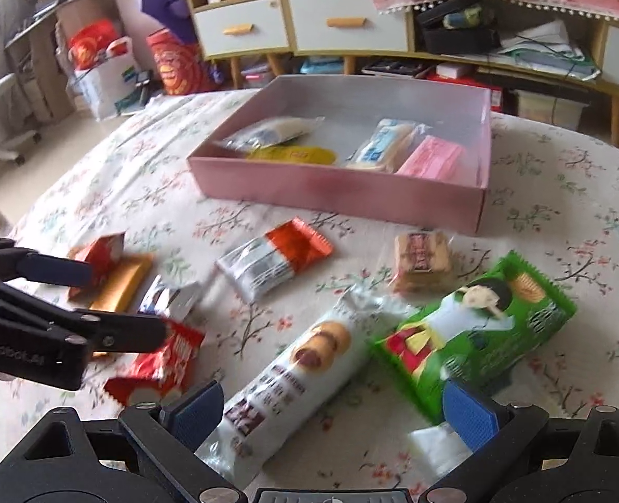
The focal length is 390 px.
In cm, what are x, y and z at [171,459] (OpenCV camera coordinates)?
(-2.6, 3.7, 6.1)

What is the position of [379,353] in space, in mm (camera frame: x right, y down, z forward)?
(36, 53, 195)

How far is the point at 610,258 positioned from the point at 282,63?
4.105ft

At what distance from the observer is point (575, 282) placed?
225 millimetres

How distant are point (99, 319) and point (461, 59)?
108.6cm

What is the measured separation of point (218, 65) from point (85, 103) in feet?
3.141

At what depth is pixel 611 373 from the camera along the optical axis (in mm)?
172

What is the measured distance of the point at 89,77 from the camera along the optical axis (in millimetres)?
1508

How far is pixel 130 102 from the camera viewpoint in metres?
1.644

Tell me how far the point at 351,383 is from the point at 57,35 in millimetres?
2188

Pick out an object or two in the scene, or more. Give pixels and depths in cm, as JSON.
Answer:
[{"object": "orange-white packet", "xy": [276, 256], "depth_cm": 27.3}, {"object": "pink box", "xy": [333, 192], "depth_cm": 29.6}, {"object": "green packet", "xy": [478, 336], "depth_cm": 16.8}, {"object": "white cookie tube", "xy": [297, 379], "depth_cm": 18.5}, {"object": "drawer cabinet", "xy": [349, 25], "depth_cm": 99.8}]

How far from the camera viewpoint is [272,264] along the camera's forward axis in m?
0.269

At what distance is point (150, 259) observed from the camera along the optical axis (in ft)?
0.996

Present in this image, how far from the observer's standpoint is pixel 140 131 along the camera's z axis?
529mm

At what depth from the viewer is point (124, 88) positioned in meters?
1.625

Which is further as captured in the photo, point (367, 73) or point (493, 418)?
point (367, 73)

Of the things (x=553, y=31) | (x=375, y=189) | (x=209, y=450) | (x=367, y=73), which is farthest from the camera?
(x=367, y=73)

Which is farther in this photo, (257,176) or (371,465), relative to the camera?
(257,176)
